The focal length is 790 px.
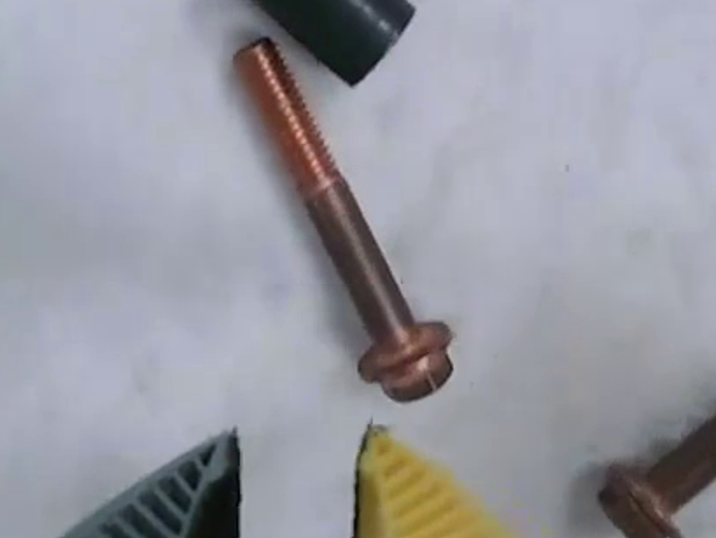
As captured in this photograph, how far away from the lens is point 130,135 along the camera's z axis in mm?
152

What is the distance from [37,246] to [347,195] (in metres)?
0.065

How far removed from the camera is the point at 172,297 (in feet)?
0.544

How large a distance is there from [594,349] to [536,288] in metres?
0.020

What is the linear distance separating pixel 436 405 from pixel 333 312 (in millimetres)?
33

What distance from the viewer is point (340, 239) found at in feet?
0.517

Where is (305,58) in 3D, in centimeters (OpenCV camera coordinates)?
(-1.0, -4.0, 15.0)

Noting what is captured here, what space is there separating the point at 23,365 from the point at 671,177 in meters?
0.141

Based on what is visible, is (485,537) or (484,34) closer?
(485,537)

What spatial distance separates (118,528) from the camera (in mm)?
97

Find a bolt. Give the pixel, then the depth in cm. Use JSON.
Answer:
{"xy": [343, 225], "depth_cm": 15.7}

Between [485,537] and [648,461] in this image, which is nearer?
[485,537]

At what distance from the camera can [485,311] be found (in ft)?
0.559

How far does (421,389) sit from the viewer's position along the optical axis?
0.538 feet

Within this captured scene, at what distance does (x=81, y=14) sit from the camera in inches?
5.65

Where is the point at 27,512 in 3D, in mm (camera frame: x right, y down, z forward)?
(-80, 59, 185)

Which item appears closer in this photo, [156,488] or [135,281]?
[156,488]

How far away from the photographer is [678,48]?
15.2 cm
